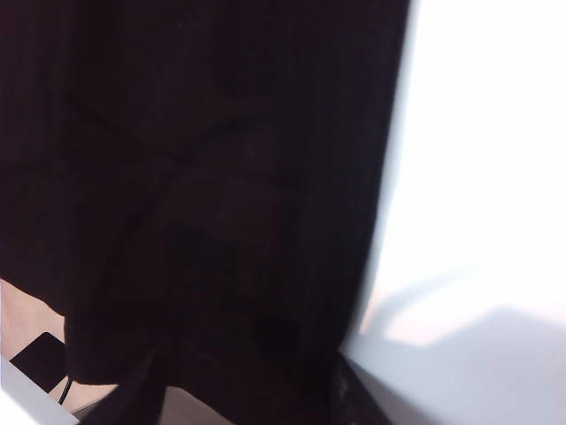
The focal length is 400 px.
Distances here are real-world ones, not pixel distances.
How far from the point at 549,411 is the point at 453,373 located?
2.0cm

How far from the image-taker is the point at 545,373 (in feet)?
0.268

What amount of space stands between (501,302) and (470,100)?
0.041 meters

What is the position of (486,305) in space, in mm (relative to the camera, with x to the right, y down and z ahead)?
(42, 20, 85)

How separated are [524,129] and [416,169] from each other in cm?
2.1

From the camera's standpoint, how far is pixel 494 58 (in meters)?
0.073

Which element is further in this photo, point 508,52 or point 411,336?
point 411,336

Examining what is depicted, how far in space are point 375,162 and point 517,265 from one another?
3.5 cm

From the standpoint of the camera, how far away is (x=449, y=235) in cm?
8.6

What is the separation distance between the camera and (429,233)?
8.8cm

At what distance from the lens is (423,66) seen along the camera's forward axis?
8.0cm

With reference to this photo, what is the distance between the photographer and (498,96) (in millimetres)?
74

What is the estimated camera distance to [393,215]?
0.092 m

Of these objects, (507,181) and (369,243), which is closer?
(507,181)

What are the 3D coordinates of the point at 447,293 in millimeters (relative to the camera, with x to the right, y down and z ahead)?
(35, 18, 89)

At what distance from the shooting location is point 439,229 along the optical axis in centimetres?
8.7

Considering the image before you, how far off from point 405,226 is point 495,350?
3.2 centimetres

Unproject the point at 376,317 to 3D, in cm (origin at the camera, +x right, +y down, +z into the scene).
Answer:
(2.2, 2.7, 10.1)

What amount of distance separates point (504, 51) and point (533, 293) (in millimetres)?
46

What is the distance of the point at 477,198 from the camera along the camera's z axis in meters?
0.081
